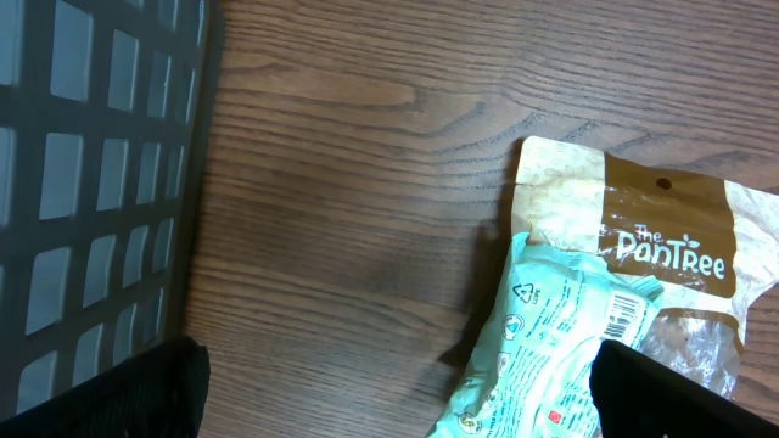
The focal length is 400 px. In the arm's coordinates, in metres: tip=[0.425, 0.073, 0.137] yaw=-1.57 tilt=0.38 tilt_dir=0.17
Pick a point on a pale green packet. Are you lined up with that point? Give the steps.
Pale green packet: pixel (566, 308)
Spot straight below the gripper: (405, 255)
Gap right in the picture ≈ 0.076 m
Gap up in the picture ≈ -0.013 m
Picture right, in the arm's axes = (cos(yaw), sin(yaw)) = (cos(-1.57), sin(-1.57)) = (0.001, -1.000)
Picture up, in the arm's axes = (-sin(yaw), cos(yaw)) = (1.000, 0.001)
Move = gap right · picture right + gap up · picture up = 0.076 · (0.001, -1.000) + (-0.013) · (1.000, 0.001) = (-0.013, -0.076) m
Goal = tip + move = (0.425, 0.073) + (-0.013, -0.076) = (0.412, -0.003) m
Distance to move = √((-0.013)² + (-0.076)²) = 0.077 m
Lined up (within 0.02 m)? 0.077 ≥ 0.02, so no
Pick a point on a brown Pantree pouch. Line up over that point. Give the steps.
Brown Pantree pouch: pixel (677, 225)
Spot straight below the gripper: (405, 255)
Gap right in the picture ≈ 0.136 m
Gap up in the picture ≈ 0.024 m
Picture right, in the arm's axes = (cos(yaw), sin(yaw)) = (cos(-1.57), sin(-1.57)) = (0.001, -1.000)
Picture up, in the arm's axes = (-sin(yaw), cos(yaw)) = (1.000, 0.001)
Move = gap right · picture right + gap up · picture up = 0.136 · (0.001, -1.000) + 0.024 · (1.000, 0.001) = (0.024, -0.136) m
Goal = tip + move = (0.425, 0.073) + (0.024, -0.136) = (0.449, -0.063) m
Distance to move = √(0.024² + (-0.136)²) = 0.138 m
Lined up before moving (within 0.02 m)? 0.138 ≥ 0.02, so no
